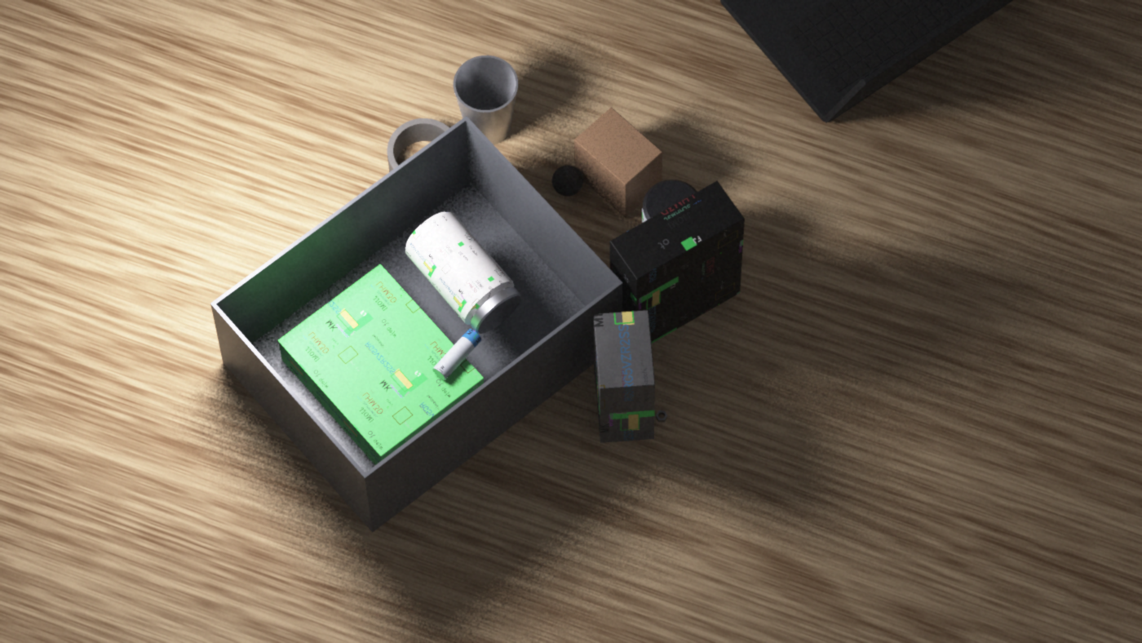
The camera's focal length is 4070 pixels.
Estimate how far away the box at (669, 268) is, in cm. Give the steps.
True size ≈ 17.0 cm
Edge pixels: (622, 296), (743, 227)
Apparent size = √((743 - 622)² + (296 - 227)²) = 139 px
Distance from the camera = focal length × true size / apparent size = 4070 × 17.0 / 139 = 497.8 cm
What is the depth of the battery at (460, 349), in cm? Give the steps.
True size ≈ 7.4 cm
Edge pixels: (437, 376), (476, 332)
Apparent size = √((476 - 437)² + (376 - 332)²) = 59 px
Distance from the camera = focal length × true size / apparent size = 4070 × 7.4 / 59 = 510.5 cm
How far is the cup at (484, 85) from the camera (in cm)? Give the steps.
True size ≈ 9.4 cm
Edge pixels: (477, 127), (490, 55)
Apparent size = √((490 - 477)² + (127 - 55)²) = 73 px
Distance from the camera = focal length × true size / apparent size = 4070 × 9.4 / 73 = 524.1 cm
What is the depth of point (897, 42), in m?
5.260
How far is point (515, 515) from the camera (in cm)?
499.6
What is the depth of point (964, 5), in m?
5.282
